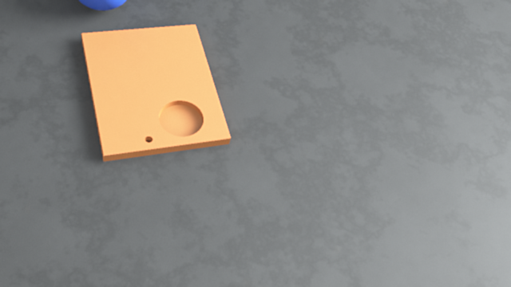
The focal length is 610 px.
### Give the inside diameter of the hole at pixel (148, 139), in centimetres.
0.6 centimeters.

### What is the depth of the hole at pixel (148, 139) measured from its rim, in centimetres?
0.5 centimeters.

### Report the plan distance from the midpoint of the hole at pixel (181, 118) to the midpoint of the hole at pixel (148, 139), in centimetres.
3.4 centimeters.

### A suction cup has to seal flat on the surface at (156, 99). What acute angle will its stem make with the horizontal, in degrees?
90 degrees.

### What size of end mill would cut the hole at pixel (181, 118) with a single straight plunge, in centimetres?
3.6 centimeters.

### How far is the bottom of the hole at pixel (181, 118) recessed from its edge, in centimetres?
0.6 centimeters.

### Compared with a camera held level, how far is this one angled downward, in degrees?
54 degrees.

